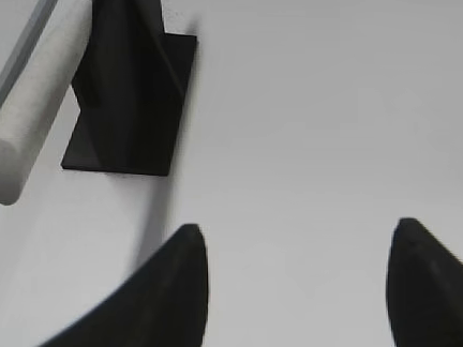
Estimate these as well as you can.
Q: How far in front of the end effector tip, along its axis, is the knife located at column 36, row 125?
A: 13.2 cm
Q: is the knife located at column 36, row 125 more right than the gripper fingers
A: Nope
